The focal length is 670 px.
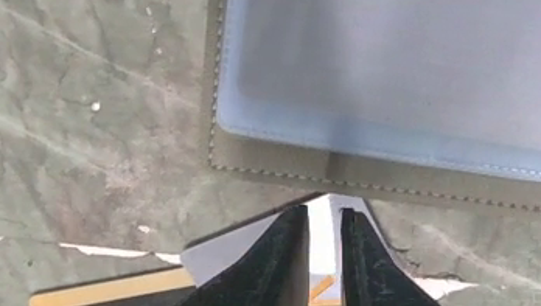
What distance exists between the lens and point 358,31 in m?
0.14

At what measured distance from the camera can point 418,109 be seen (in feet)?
0.48

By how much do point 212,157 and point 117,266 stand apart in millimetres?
46

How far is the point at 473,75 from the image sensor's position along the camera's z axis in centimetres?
14.1

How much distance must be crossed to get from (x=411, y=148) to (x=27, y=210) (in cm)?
10.9

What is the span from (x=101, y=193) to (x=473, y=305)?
0.11 meters

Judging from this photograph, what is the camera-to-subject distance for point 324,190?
0.18 m

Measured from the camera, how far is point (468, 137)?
0.481ft

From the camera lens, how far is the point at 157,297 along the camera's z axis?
0.20m

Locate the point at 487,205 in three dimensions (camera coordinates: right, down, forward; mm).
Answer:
(57, 14, 171)

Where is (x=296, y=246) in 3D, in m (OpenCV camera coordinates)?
(0.005, 0.016, 0.119)

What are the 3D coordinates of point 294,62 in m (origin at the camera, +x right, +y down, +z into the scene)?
(0.006, -0.020, 0.149)

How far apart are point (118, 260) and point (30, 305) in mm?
32

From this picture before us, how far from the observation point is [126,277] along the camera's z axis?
197 millimetres

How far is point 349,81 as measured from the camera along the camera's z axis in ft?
0.48

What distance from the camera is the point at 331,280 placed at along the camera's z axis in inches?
7.30
